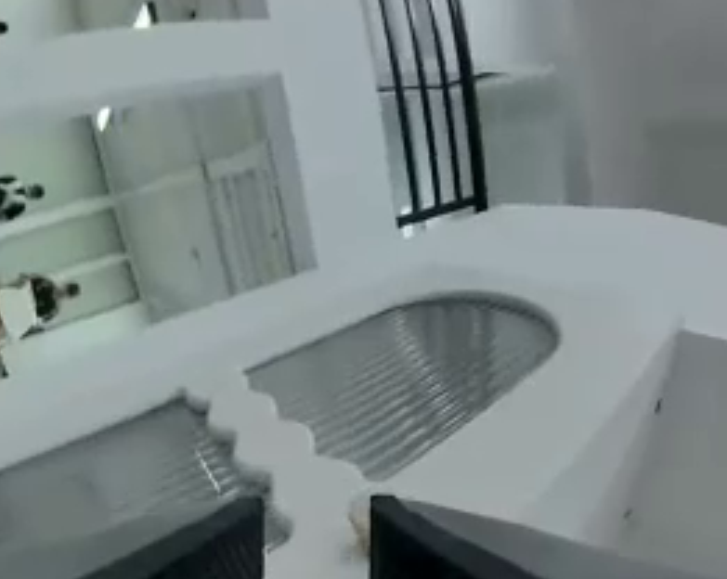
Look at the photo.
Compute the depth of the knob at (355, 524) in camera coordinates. Approximately 16.7 centimetres.
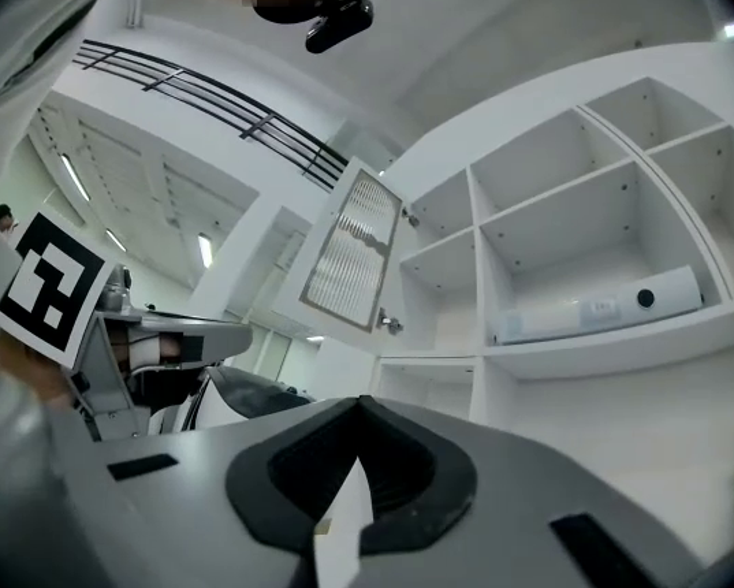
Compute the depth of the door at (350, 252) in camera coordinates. Approximately 57.3 centimetres.
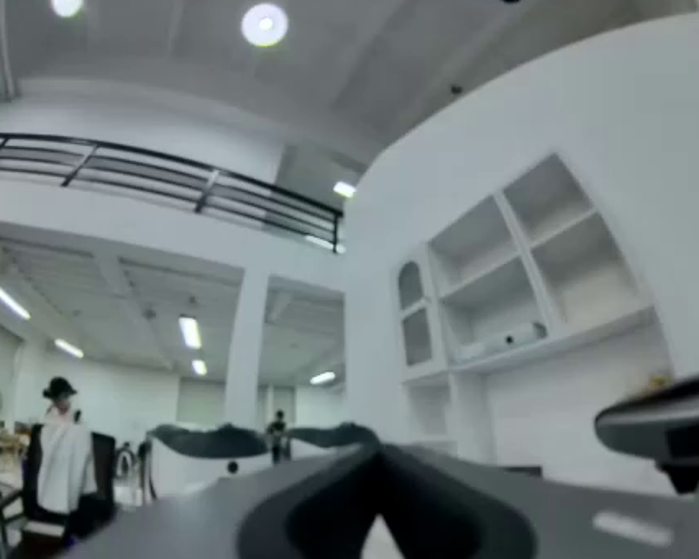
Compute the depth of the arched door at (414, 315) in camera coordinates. Approximately 115.1 centimetres.
